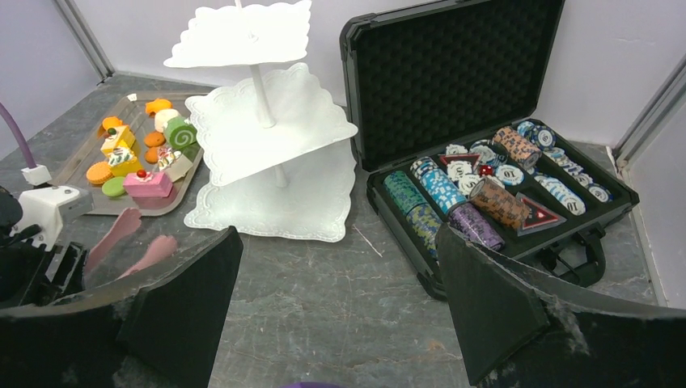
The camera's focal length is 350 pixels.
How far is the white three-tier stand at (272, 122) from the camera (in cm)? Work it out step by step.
Actual size ≈ 20.1 cm
Edge pixels: (197, 132), (343, 113)
Size in the image = √((343 − 197)² + (132 − 113)²) = 147 px
Distance from the camera = focal length × actual size / size in the image = 350 × 20.1 / 147 = 47.9 cm
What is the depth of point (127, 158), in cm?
60.5
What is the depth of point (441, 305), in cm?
44.7
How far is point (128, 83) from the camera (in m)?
0.841
